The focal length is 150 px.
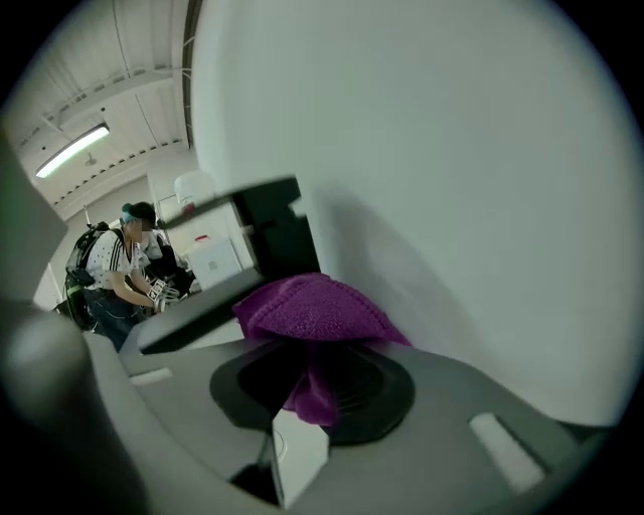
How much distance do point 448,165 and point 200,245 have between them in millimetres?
1138

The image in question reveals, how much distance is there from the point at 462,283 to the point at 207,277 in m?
1.15

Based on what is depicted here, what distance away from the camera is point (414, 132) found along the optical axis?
0.06m

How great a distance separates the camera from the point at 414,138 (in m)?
0.06

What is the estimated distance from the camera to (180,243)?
0.78 meters

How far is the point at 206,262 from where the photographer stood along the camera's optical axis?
0.84 m

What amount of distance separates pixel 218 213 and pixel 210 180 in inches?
8.75

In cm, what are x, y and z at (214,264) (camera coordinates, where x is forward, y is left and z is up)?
(86.4, 69.5, -5.5)

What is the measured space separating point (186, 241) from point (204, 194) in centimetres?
32.9

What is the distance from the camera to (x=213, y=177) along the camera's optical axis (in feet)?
2.46

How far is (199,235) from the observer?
2.710ft

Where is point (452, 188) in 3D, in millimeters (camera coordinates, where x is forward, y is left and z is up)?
(60, -67, 35)

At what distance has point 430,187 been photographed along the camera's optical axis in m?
0.07

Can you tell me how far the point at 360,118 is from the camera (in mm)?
77
